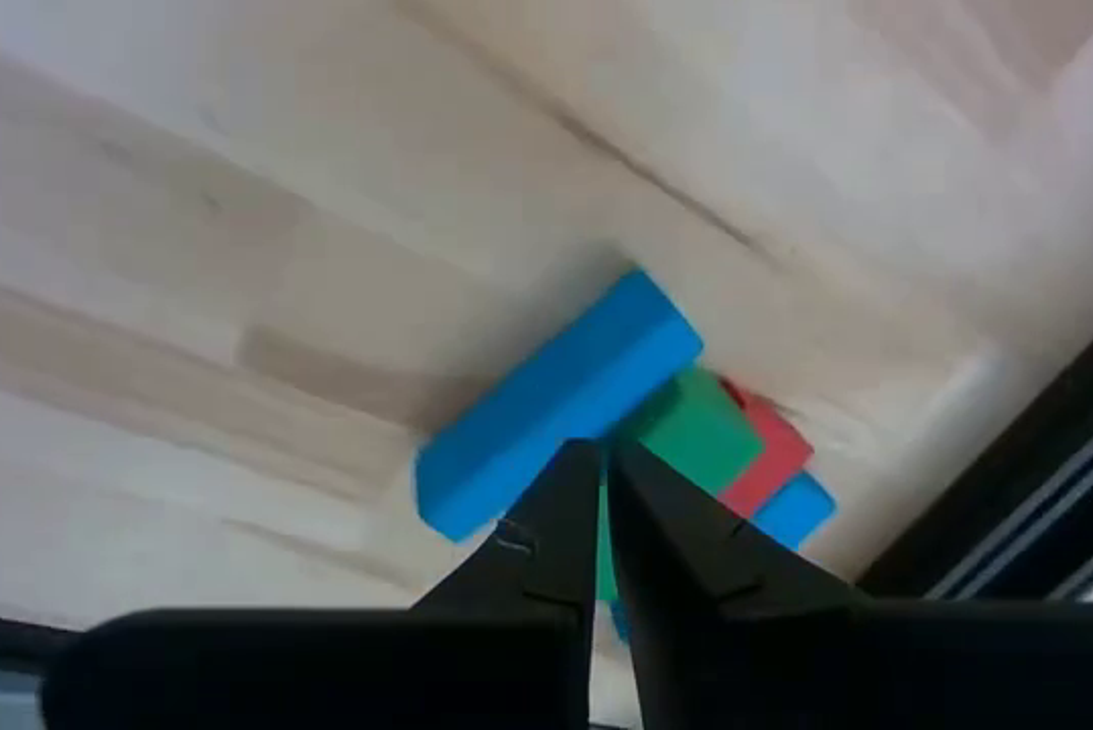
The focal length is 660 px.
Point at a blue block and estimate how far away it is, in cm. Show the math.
Position in the image: (628, 344)
Edge pixels: (423, 517), (673, 305)
Apparent size = √((673 − 423)² + (517 − 305)²) = 328 px
Actual size ≈ 7.6 cm
Distance from the camera = focal length × actual size ÷ apparent size = 660 × 7.6 ÷ 328 = 15.3 cm
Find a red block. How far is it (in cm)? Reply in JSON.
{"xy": [787, 452], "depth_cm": 17.9}
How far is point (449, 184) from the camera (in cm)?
14.2
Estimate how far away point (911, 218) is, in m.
0.16
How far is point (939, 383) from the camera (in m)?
0.19
